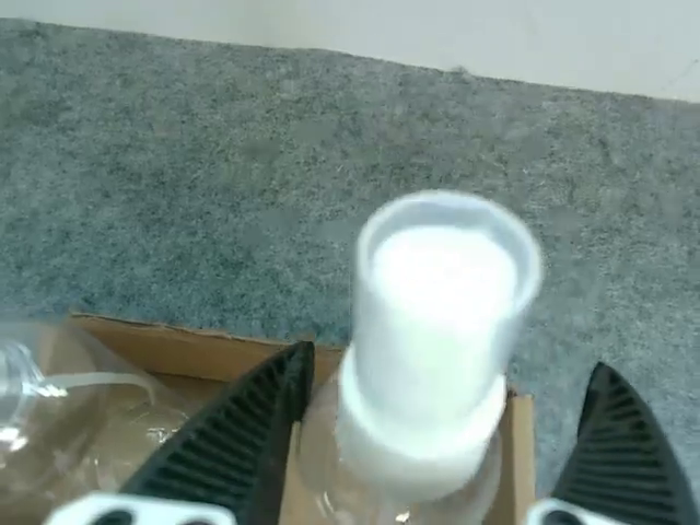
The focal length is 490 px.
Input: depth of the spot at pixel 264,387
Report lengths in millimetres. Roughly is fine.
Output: 105 mm.
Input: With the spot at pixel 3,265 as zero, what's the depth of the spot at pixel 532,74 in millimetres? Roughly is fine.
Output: 49 mm.
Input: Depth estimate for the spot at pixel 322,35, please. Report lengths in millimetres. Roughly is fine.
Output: 257 mm.
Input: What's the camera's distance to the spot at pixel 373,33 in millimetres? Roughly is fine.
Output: 251 mm.
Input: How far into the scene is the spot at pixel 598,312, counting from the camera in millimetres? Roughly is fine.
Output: 201 mm.
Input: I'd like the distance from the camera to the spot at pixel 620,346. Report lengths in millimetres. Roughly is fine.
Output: 195 mm.
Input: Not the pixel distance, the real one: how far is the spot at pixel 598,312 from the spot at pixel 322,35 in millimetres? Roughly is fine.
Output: 190 mm.
